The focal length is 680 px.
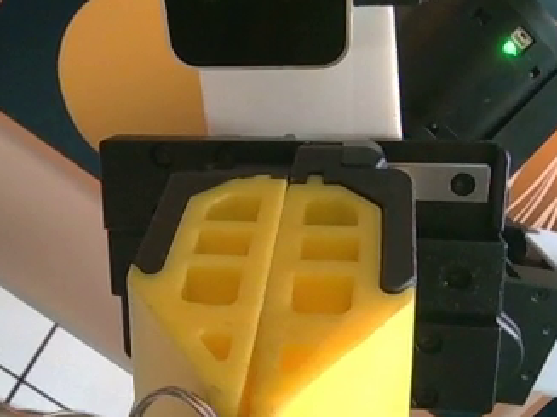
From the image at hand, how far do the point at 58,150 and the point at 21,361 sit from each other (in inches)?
8.48

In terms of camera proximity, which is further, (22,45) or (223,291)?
(22,45)

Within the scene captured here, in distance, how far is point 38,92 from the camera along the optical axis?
642 mm

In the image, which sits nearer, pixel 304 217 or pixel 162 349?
pixel 162 349

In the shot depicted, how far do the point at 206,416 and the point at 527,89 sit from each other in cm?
17.8

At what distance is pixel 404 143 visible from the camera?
17.4 cm

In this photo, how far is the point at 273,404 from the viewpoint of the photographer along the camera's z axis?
0.095 metres

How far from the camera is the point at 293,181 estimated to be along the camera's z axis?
0.144 m

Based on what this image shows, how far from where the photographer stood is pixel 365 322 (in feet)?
0.355

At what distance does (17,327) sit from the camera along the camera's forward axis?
58.6 centimetres

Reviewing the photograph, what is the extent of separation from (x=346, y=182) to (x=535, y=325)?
0.168 metres

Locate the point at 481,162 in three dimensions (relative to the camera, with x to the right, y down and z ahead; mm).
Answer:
(50, -11, 171)

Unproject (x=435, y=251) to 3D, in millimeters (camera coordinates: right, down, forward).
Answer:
(38, 11, 168)

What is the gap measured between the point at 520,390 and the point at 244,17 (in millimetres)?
204

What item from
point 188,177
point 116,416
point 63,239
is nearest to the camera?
point 188,177

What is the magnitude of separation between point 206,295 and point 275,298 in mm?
13

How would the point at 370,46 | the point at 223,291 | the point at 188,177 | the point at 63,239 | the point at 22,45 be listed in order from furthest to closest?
the point at 63,239 → the point at 22,45 → the point at 370,46 → the point at 188,177 → the point at 223,291

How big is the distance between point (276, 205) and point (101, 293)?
0.609 m

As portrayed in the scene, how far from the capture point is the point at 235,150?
6.53 inches

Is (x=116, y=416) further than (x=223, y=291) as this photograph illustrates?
Yes

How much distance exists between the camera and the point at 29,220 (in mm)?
685

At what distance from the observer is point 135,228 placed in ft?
0.565

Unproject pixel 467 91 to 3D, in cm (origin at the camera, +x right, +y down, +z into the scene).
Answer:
(6.2, -3.9, 22.6)
